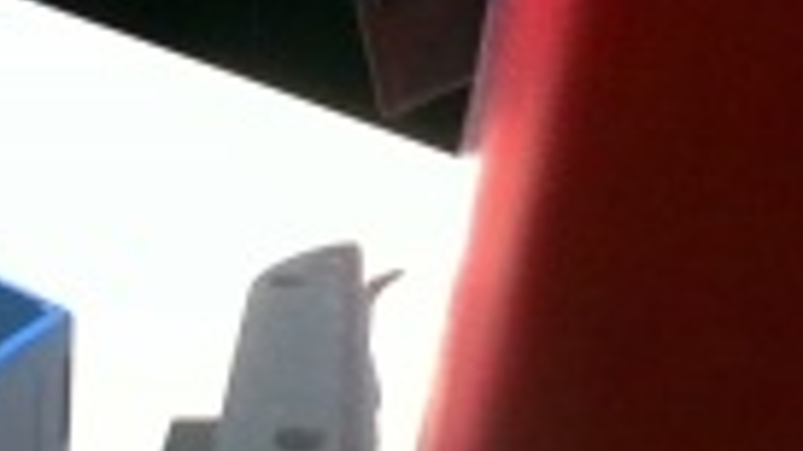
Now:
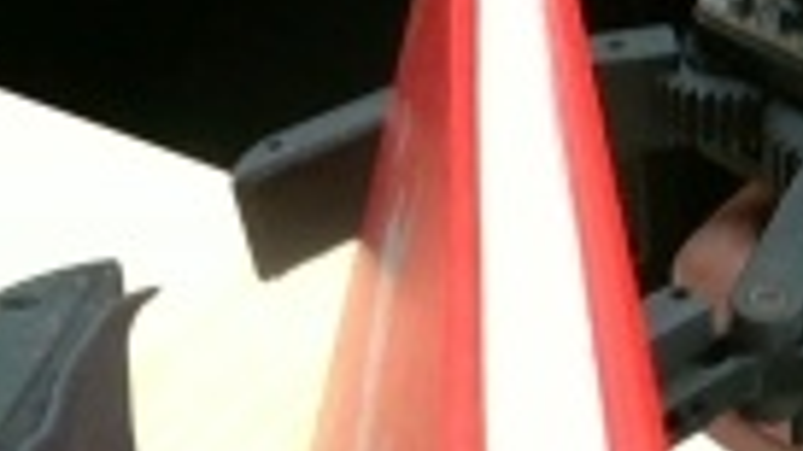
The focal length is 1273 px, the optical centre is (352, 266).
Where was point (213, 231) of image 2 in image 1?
[290, 158]
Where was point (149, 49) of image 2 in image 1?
out of view
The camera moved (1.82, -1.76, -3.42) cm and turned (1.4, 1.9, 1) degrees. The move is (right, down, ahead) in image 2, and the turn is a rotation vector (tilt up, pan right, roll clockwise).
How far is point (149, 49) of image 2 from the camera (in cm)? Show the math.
Match in image 1: out of view, so can't triangulate
Depth ~ 147.3 cm
